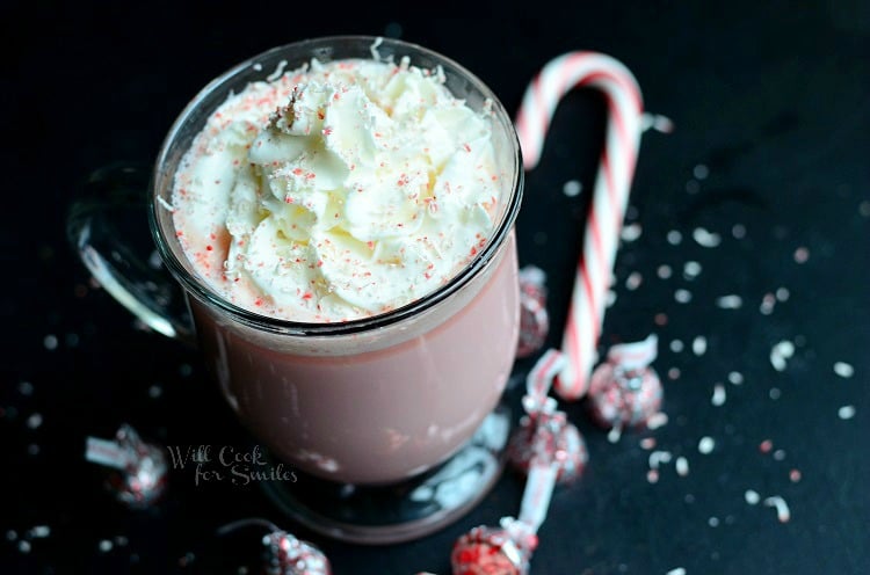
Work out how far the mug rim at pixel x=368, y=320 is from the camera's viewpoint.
It's roughly 38.1 cm from the lens.
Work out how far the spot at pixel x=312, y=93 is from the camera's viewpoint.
It's roughly 40.3 cm from the lens.
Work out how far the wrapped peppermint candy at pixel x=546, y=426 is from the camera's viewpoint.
It's roughly 47.9 cm from the lens.
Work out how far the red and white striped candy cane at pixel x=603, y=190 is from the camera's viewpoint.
It's roughly 52.6 cm from the lens.
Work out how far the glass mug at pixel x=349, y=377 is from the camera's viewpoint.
It's roughly 40.4 cm from the lens.
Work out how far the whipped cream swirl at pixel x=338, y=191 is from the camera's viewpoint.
It's roughly 39.9 cm from the lens.
